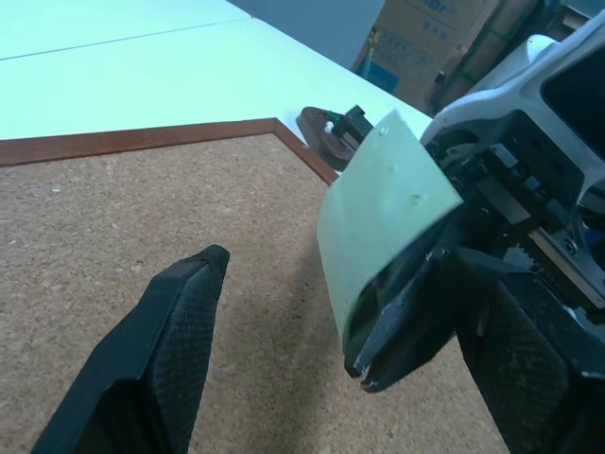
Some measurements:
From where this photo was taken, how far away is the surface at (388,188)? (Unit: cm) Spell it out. ten centimetres
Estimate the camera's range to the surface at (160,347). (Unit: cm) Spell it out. six centimetres
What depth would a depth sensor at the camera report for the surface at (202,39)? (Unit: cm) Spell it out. forty-two centimetres
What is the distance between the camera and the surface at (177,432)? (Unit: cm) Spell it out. seven centimetres
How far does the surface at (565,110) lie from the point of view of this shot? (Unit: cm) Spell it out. twelve centimetres
